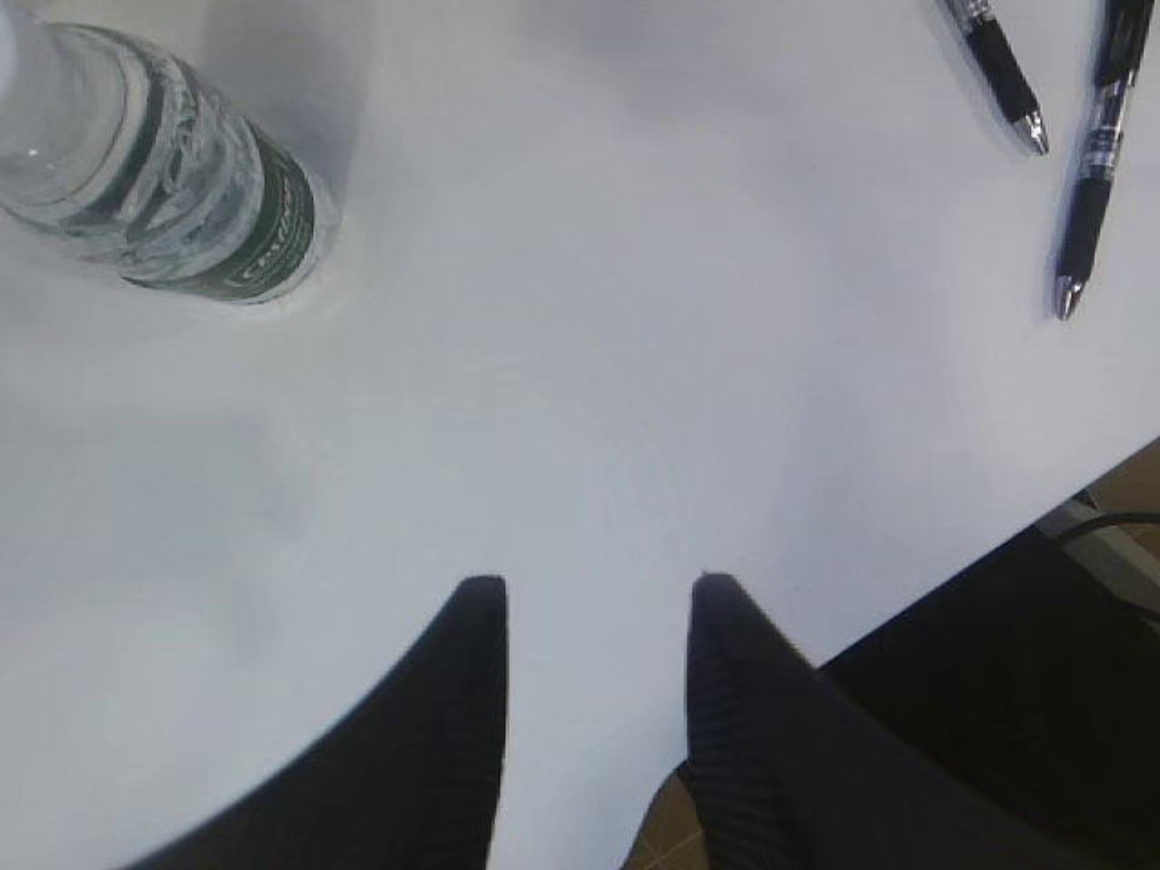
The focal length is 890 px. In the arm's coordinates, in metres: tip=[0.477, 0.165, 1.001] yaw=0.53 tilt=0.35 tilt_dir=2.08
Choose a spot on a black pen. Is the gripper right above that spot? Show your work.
Black pen: at (1126, 26)
Spot straight below the gripper: (584, 471)
Offset right in the image ≈ 0.203 m
Offset up in the image ≈ 0.173 m
Image right, in the arm's axes = (cos(yaw), sin(yaw)) = (cos(0.53), sin(0.53)) = (0.863, 0.506)
Image up, in the arm's axes = (-sin(yaw), cos(yaw)) = (-0.506, 0.863)
Move = offset right · image right + offset up · image up = 0.203 · (0.863, 0.506) + 0.173 · (-0.506, 0.863) = (0.088, 0.252) m
Target = tip + move = (0.477, 0.165) + (0.088, 0.252) = (0.565, 0.417) m
Distance to move = √(0.088² + 0.252²) = 0.267 m
Lined up (within 0.02 m)? 0.267 ≥ 0.02, so no
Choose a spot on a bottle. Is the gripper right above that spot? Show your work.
Bottle: at (131, 164)
Spot straight below the gripper: (584, 471)
Offset right in the image ≈ -0.109 m
Offset up in the image ≈ 0.085 m
Image right, in the arm's axes = (cos(yaw), sin(yaw)) = (cos(0.53), sin(0.53)) = (0.863, 0.506)
Image up, in the arm's axes = (-sin(yaw), cos(yaw)) = (-0.506, 0.863)
Move = offset right · image right + offset up · image up = -0.109 · (0.863, 0.506) + 0.085 · (-0.506, 0.863) = (-0.137, 0.018) m
Target = tip + move = (0.477, 0.165) + (-0.137, 0.018) = (0.340, 0.183) m
Distance to move = √((-0.137)² + 0.018²) = 0.138 m
Lined up (within 0.02 m)? 0.138 ≥ 0.02, so no
